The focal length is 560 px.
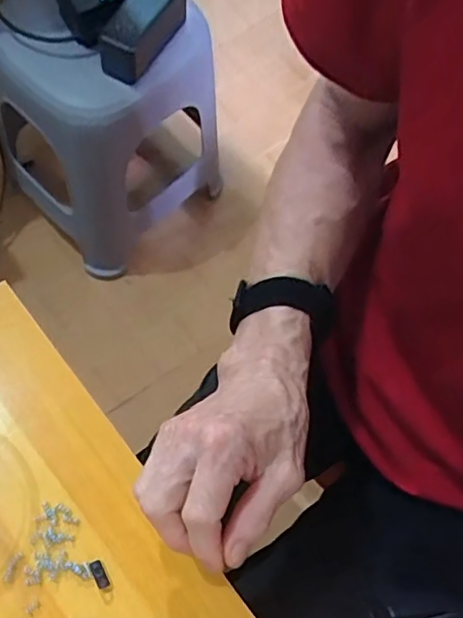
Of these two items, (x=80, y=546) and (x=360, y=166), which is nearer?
(x=80, y=546)

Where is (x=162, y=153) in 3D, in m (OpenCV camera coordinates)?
(-0.134, -0.258, 1.094)

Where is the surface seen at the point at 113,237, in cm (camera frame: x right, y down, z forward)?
(-20.1, -10.7, 96.6)

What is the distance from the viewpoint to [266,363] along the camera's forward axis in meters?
0.34

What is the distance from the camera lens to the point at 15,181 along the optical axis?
103.5 cm

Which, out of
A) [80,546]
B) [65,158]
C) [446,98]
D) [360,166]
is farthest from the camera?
[65,158]

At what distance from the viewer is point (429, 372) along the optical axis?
38.2cm

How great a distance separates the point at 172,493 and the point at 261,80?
1.06m

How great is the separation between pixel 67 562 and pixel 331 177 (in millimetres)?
300

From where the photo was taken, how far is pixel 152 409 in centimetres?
88.5

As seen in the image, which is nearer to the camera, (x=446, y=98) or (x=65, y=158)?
(x=446, y=98)

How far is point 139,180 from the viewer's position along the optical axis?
1.08 m

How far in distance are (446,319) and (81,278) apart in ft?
2.60

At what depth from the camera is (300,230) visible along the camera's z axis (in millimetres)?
390

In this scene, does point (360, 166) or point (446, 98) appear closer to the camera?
point (446, 98)

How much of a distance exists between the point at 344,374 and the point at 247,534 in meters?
0.19

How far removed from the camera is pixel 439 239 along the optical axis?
0.31 metres

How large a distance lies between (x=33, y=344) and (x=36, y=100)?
47.6cm

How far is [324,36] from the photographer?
34.8 centimetres

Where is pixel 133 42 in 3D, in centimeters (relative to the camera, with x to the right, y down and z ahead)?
(-12.7, -30.2, 76.5)

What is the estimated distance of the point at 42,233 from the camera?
1045 mm

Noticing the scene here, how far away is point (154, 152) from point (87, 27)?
0.29 m

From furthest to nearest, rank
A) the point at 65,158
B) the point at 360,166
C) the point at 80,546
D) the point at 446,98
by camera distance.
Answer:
the point at 65,158 > the point at 360,166 > the point at 80,546 > the point at 446,98
